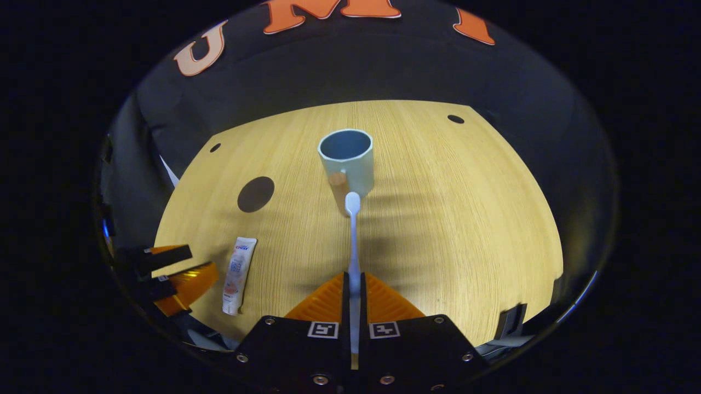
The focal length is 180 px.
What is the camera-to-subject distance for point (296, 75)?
0.364 metres

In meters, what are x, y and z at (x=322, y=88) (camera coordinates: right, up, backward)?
(-0.089, 0.393, -0.426)

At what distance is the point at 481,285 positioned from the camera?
0.582 ft

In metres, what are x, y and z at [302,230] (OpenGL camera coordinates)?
(-0.078, -0.051, -0.267)

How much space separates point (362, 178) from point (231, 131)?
62.4 centimetres

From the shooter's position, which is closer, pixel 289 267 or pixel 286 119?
pixel 289 267

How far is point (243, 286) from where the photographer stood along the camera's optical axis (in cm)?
21.0

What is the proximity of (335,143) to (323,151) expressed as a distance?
0.029m

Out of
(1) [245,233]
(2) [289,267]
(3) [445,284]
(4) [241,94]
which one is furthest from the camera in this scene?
(4) [241,94]

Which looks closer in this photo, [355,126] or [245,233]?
[245,233]

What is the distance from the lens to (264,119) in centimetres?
52.0

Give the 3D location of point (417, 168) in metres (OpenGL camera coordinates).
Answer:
(0.122, 0.071, -0.310)

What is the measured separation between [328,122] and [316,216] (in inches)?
12.45

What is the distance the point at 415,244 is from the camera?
0.759 ft

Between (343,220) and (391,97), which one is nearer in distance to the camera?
(343,220)

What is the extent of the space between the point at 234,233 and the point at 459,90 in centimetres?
74.4

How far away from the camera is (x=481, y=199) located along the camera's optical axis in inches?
10.07

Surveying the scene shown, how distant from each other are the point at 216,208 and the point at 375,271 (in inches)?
14.39

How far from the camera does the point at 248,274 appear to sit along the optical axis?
22.9 cm

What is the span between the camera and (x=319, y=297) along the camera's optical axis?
9.9 centimetres

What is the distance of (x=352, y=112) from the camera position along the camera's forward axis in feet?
1.482

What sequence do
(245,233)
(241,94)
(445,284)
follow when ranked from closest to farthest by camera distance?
(445,284), (245,233), (241,94)

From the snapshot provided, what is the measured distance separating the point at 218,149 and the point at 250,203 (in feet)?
1.254
